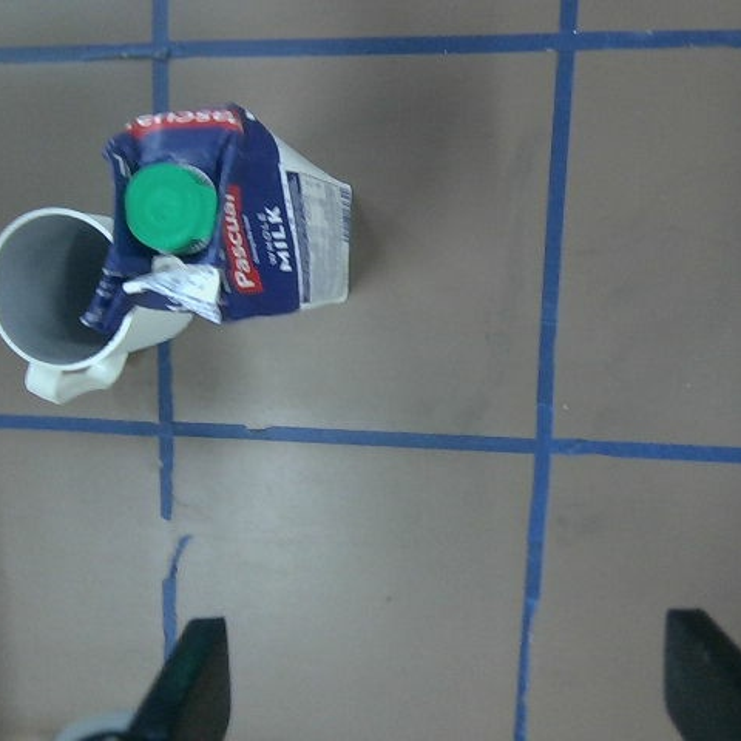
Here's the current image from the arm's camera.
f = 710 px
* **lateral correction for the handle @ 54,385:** Left.
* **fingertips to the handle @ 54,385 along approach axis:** 22.7 cm.
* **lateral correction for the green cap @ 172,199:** Left.
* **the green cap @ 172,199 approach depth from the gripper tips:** 10.4 cm.
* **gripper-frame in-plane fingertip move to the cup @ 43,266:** 20.7 cm left, 9.4 cm up.
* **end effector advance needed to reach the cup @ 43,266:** 25.0 cm.
